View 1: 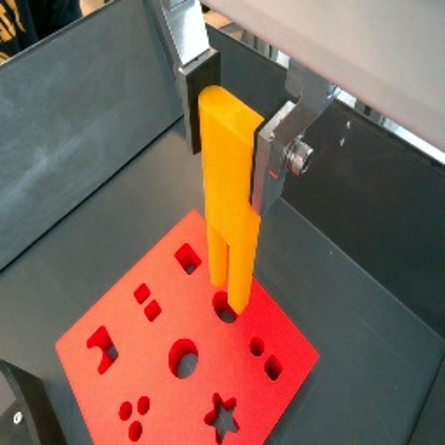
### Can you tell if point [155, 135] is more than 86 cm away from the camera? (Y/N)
N

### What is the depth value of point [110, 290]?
approx. 36.2 cm

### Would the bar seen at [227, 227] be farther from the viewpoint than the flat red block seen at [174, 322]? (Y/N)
N

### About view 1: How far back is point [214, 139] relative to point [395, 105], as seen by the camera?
approx. 7.2 cm

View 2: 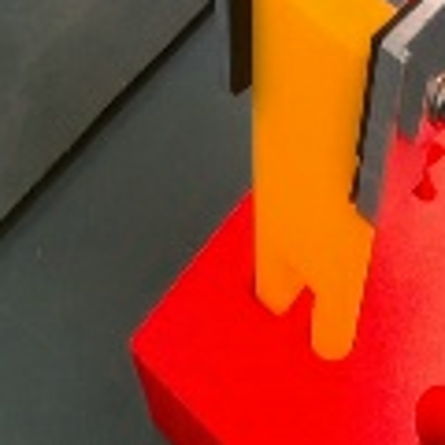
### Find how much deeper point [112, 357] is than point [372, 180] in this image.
approx. 13.9 cm

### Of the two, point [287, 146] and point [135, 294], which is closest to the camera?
point [287, 146]

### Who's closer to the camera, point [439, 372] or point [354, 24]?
point [354, 24]

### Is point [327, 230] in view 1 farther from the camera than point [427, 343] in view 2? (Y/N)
Y

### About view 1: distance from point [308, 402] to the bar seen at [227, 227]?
approx. 25.4 cm

